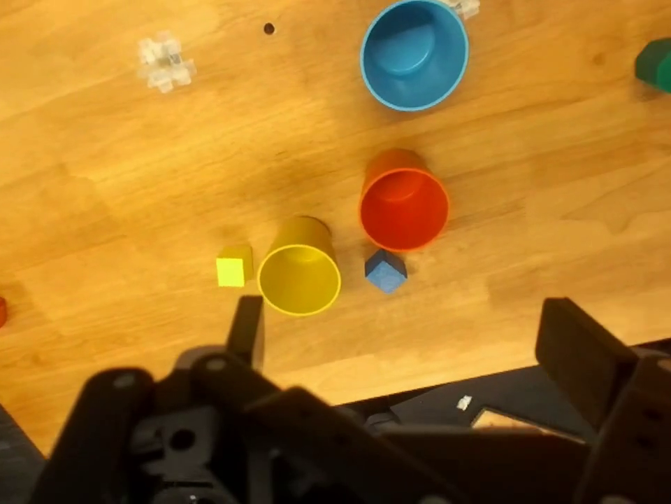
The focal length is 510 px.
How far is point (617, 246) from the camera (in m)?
0.53
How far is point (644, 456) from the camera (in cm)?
8.0
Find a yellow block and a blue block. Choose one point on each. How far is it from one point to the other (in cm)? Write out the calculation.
Yellow block: pixel (234, 260), depth ≈ 52.8 cm
Blue block: pixel (383, 268), depth ≈ 52.3 cm
Offset in the image plane ≈ 15.3 cm
Depth offset = 52.8 - 52.3 = 0.5 cm
Total distance = √(offset in the image plane² + depth offset²) = √(15.3² + 0.5²) = 15.3 cm
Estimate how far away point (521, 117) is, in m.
0.47
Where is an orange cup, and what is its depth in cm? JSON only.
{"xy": [405, 201], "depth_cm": 50.3}
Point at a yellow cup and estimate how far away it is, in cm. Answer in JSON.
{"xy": [299, 277], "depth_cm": 53.1}
